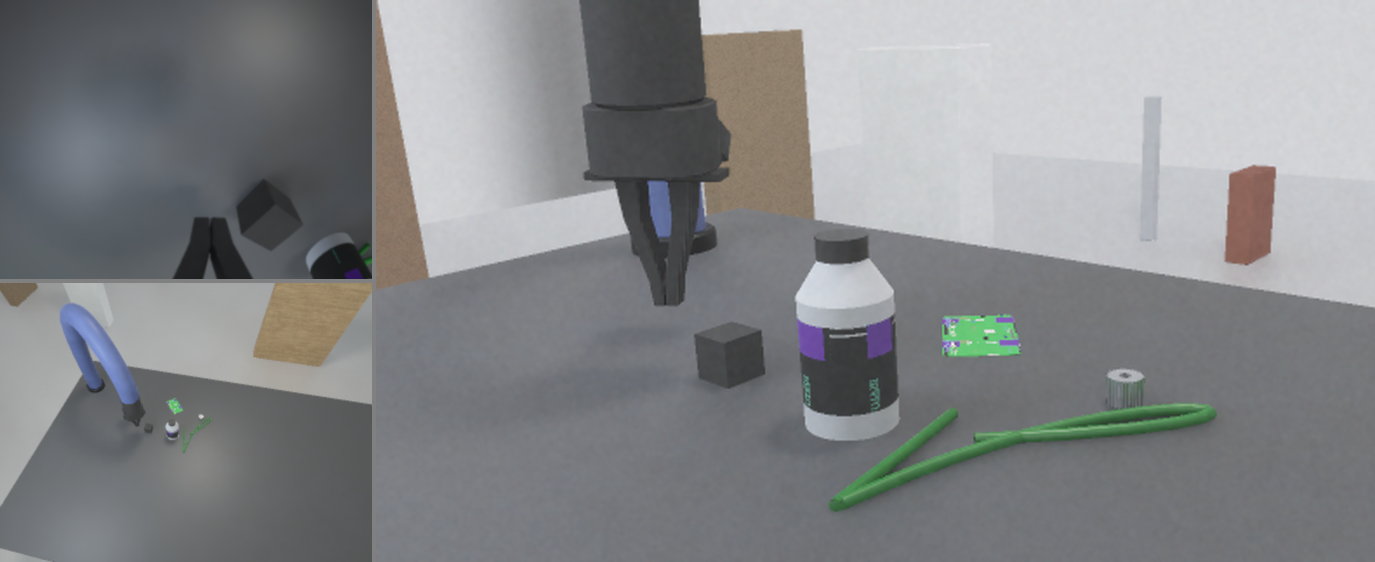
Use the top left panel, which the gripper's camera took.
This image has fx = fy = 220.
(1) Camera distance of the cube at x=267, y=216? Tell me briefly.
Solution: I'd estimate 4.8 inches.
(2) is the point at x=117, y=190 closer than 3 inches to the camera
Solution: no
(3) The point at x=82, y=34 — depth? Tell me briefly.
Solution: It's 4.8 inches away.
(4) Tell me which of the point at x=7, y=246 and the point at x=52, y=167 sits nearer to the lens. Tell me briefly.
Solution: Closer: the point at x=52, y=167
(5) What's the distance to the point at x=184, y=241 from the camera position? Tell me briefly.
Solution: Looks like 6.9 inches.
